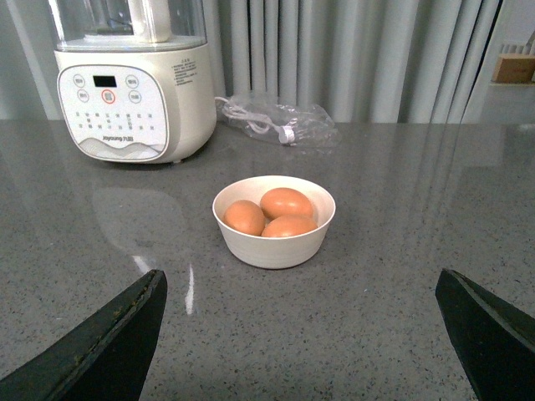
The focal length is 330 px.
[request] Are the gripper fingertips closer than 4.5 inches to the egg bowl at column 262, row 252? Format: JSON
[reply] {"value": false}
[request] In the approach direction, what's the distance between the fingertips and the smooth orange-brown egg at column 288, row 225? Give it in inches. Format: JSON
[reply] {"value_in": 6.6}
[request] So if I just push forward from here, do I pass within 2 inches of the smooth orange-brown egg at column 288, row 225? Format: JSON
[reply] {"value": false}
